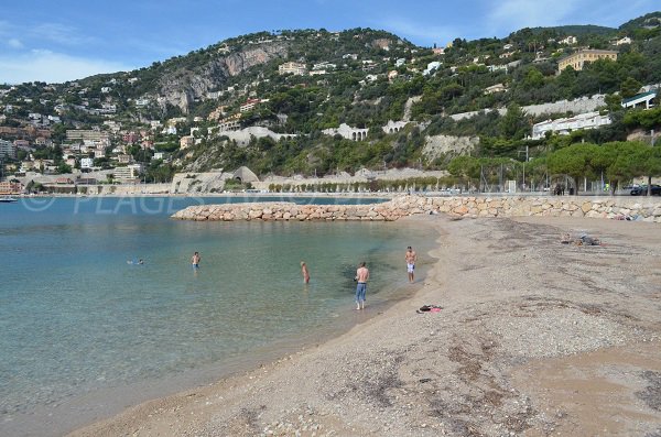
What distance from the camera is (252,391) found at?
813 centimetres

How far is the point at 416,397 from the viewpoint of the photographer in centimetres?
684

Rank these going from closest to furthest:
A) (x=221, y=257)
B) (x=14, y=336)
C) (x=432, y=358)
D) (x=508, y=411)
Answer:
(x=508, y=411), (x=432, y=358), (x=14, y=336), (x=221, y=257)

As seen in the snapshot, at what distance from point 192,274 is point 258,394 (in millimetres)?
14510

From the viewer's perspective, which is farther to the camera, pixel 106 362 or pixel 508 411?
pixel 106 362

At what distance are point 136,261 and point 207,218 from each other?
101ft

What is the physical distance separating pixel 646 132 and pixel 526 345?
6874 cm

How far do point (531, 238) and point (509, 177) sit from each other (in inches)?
1781

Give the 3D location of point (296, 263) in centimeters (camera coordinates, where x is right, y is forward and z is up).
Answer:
(-154, 2362, -206)

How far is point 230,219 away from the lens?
55406 mm

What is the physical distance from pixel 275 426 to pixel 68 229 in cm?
4872

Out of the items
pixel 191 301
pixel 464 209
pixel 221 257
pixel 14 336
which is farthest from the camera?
pixel 464 209

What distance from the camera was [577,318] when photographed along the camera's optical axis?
1013cm

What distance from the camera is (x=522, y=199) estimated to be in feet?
139

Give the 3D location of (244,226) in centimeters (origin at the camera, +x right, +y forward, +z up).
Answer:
(-791, 4731, -71)

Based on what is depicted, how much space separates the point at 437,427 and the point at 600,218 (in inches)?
1331

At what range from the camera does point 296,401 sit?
285 inches

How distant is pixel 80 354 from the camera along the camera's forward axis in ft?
36.5

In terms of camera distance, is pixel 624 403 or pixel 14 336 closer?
pixel 624 403

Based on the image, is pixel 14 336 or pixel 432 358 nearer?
pixel 432 358

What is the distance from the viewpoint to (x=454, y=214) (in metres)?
46.1

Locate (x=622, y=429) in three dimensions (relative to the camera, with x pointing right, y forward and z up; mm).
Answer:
(3226, 5703, -2333)

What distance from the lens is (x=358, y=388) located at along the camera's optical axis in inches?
294
